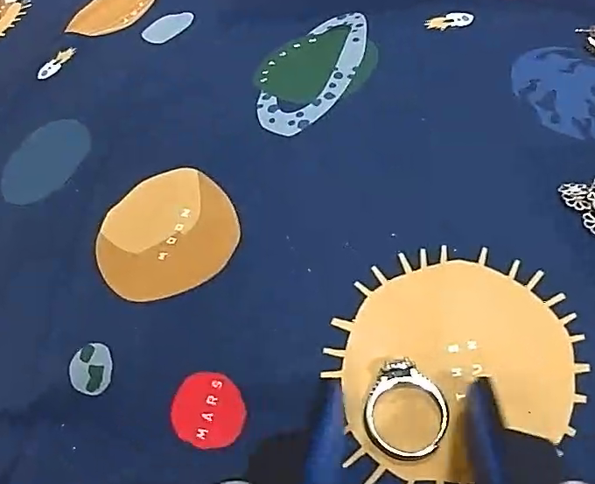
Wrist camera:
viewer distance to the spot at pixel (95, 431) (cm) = 12.9
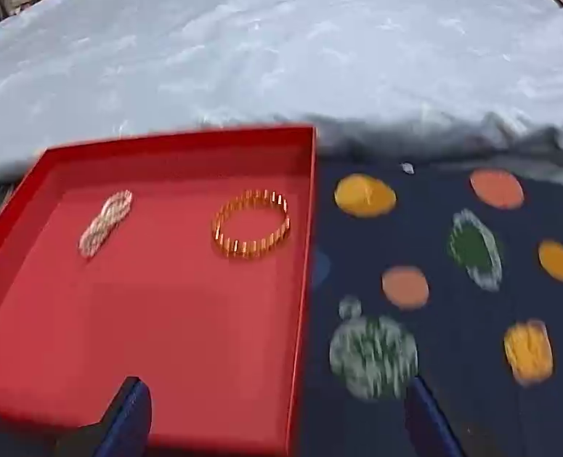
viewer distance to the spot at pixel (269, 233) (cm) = 32.2
